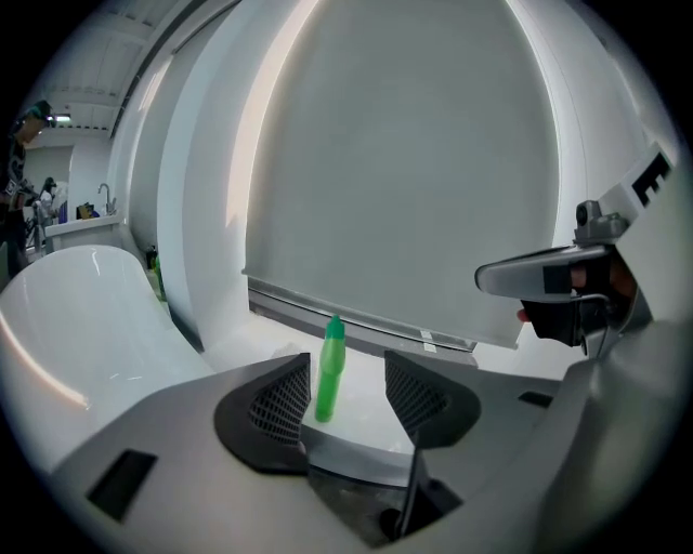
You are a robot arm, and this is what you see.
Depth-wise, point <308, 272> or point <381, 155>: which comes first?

point <381, 155>

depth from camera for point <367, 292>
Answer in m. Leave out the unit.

0.353

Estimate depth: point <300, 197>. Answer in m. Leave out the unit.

0.344

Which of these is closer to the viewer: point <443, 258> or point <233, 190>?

point <443, 258>

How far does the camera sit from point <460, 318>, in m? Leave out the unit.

0.304

